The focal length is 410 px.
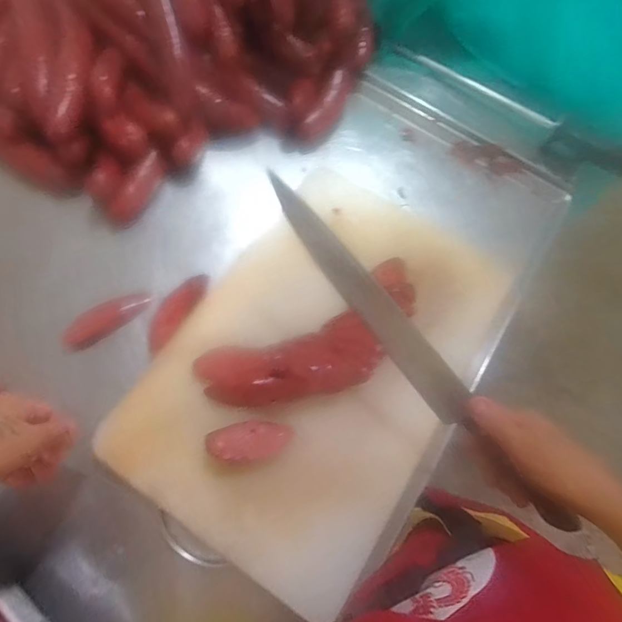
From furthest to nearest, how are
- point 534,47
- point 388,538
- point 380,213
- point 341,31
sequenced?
point 534,47
point 341,31
point 380,213
point 388,538

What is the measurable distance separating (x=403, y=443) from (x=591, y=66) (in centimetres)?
65.2

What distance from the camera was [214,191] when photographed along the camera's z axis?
1.903ft

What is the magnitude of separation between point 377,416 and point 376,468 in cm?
5.3

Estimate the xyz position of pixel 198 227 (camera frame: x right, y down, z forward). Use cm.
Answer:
(-15.4, -11.4, 56.7)

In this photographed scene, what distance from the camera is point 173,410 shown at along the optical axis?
1.406 ft

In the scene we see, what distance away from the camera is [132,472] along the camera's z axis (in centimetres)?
41.4

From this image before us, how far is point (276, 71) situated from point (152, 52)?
0.535 ft

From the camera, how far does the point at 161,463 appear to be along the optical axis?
40.8cm

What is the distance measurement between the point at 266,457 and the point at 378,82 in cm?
56.5

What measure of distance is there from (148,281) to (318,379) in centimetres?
25.5

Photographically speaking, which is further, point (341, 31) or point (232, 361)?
point (341, 31)

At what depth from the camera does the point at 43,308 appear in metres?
0.506

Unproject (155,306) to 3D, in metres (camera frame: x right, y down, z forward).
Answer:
(-0.191, -0.006, 0.510)

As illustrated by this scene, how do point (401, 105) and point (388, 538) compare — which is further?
point (401, 105)

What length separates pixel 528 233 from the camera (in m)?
0.566

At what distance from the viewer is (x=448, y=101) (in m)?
0.668

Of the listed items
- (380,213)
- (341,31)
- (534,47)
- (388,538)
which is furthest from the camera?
(534,47)

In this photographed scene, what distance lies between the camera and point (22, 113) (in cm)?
50.9

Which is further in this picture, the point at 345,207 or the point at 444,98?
the point at 444,98

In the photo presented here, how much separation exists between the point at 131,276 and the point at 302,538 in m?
0.366

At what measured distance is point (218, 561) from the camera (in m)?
0.398

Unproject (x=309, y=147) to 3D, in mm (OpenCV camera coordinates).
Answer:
(-2, -233, 591)
